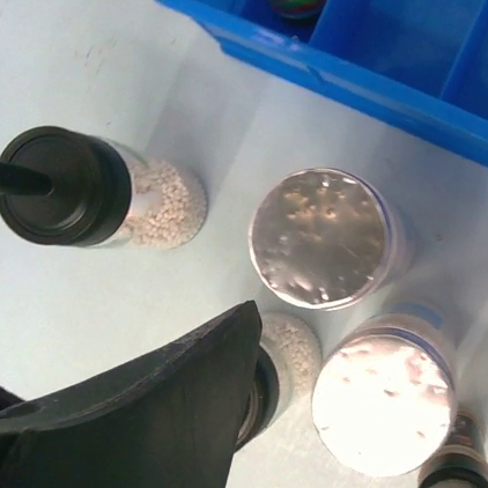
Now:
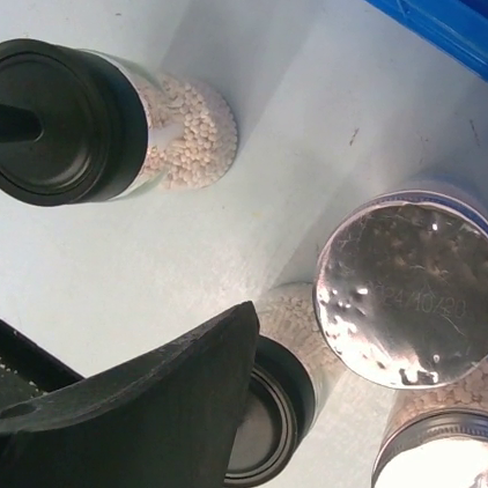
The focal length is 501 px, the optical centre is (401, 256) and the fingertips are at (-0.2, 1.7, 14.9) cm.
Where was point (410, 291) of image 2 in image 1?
[315, 232]
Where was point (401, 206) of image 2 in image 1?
[302, 174]
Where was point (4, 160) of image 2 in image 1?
[19, 209]
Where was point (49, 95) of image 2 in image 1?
[60, 163]
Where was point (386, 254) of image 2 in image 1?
[296, 209]
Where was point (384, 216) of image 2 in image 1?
[291, 183]
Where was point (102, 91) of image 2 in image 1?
[99, 159]
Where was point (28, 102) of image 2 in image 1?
[45, 168]
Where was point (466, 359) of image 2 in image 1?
[362, 274]
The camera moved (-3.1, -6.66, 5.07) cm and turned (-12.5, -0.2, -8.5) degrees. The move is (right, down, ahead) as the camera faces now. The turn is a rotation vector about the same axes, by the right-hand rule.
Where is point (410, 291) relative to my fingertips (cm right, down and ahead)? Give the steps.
Match in image 1: (315, 232)
Lens distortion: small
Corrected for the turn = (315, 232) rotated by (12.5, 0.2, 8.5) degrees = (327, 107)
Shift in y = 107 - 291 = -184 px
Pixels from centre = 107 - 256 = -149 px
Depth = (focal length · move down - pixels from centre · move ahead) / shift = (501 · (-6.66) - (-149) · 5.07) / (-184) = (-3336.66 - (-755.43)) / (-184) = -2581.23 / (-184) = 14.0 cm
Right of the camera = (x - centre x) · depth / focal length = (410 - 401) · 14.0 / 501 = 0.3 cm
Down from the camera = (y - centre y) · depth / focal length = (291 - 256) · 14.0 / 501 = 1.0 cm
From the fingertips = (right, down, depth) - fingertips = (0.3, 1.0, 14.0) - (-0.2, 1.7, 14.9) = (0.5, -0.7, -0.9) cm
Between the fingers? maybe
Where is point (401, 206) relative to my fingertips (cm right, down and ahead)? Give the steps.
Match in image 1: (302, 174)
Lens distortion: small
Corrected for the turn = (302, 174) rotated by (12.5, 0.2, 8.5) degrees = (320, 41)
Shift in y = 41 - 206 = -165 px
Pixels from centre = 41 - 256 = -215 px
Depth = (focal length · move down - pixels from centre · move ahead) / shift = (501 · (-6.66) - (-215) · 5.07) / (-165) = (-3336.66 - (-1090.05)) / (-165) = -2246.61 / (-165) = 13.6 cm
Right of the camera = (x - centre x) · depth / focal length = (401 - 401) · 13.6 / 501 = 0.0 cm
Down from the camera = (y - centre y) · depth / focal length = (206 - 256) · 13.6 / 501 = -1.4 cm
From the fingertips = (right, down, depth) - fingertips = (0.0, -1.4, 13.6) - (-0.2, 1.7, 14.9) = (0.2, -3.1, -1.3) cm
Between the fingers? no
